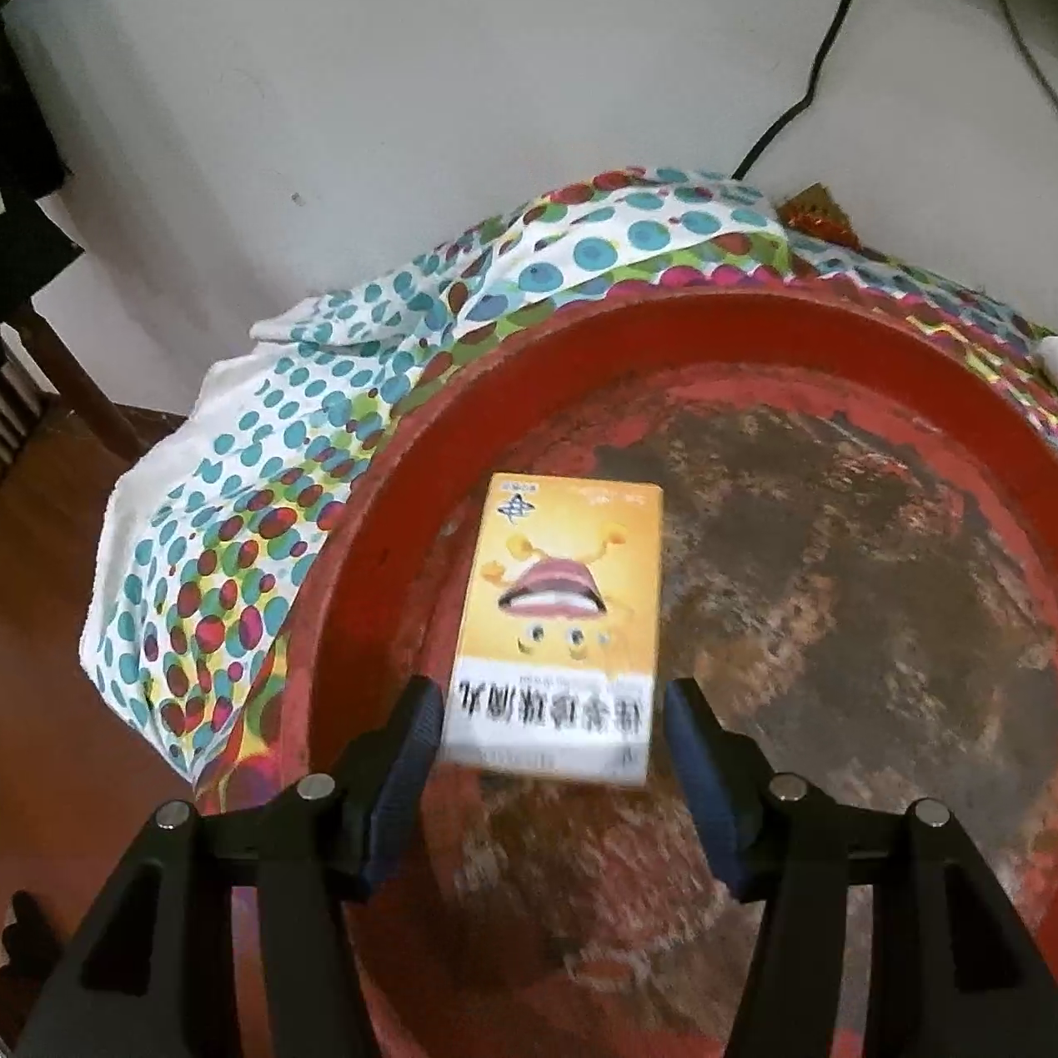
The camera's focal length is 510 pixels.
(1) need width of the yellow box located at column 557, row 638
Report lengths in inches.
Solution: 1.9
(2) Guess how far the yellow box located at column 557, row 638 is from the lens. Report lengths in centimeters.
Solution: 12.6
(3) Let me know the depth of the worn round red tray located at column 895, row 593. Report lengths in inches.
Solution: 6.1
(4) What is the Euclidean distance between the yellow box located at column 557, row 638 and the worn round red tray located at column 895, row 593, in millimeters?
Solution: 128
